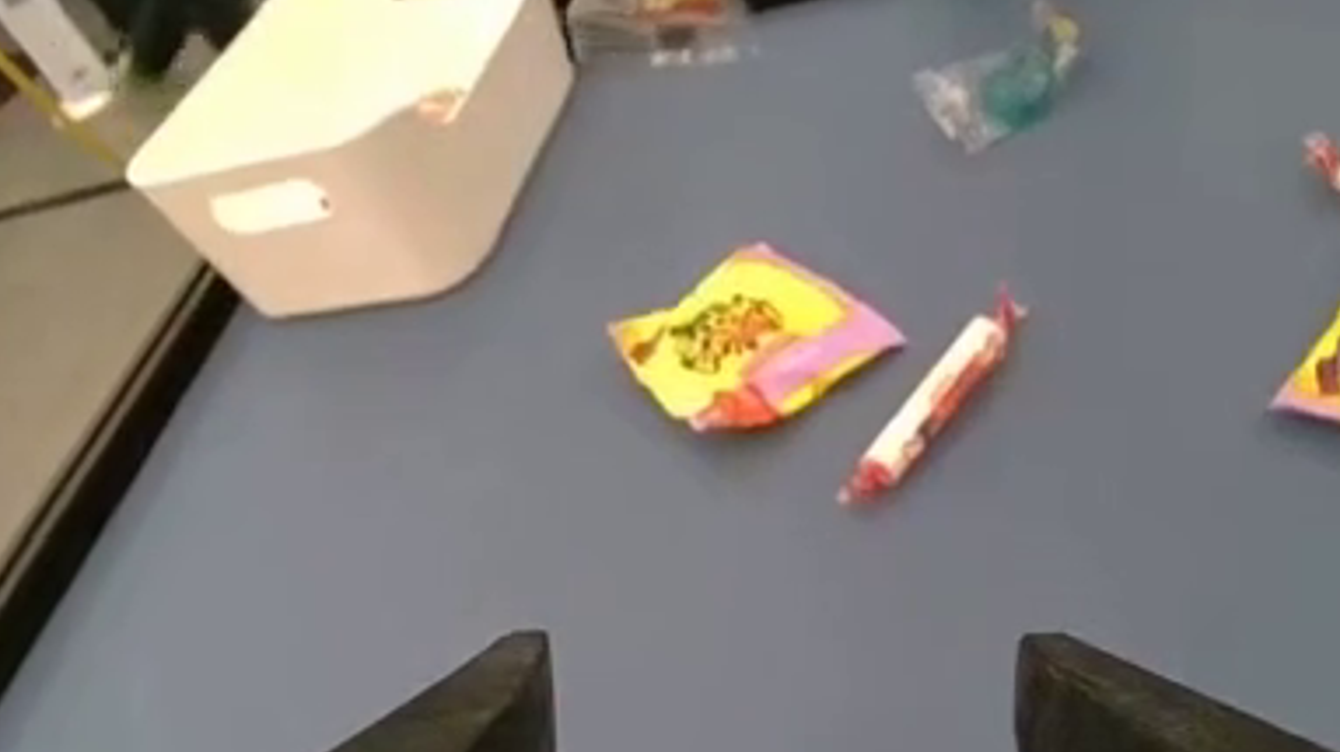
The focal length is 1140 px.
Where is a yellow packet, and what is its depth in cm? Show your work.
Location: (736, 355)
Endpoints: (658, 397), (838, 289)
Size in pixels = √((838 - 658)² + (397 - 289)²) = 210 px
True size ≈ 7.2 cm
Depth = focal length · true size / size in pixels = 1140 · 7.2 / 210 = 39.1 cm
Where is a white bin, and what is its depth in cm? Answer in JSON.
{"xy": [334, 166], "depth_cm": 43.0}
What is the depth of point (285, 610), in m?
0.381
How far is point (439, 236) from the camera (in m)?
0.462
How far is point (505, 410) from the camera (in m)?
0.412
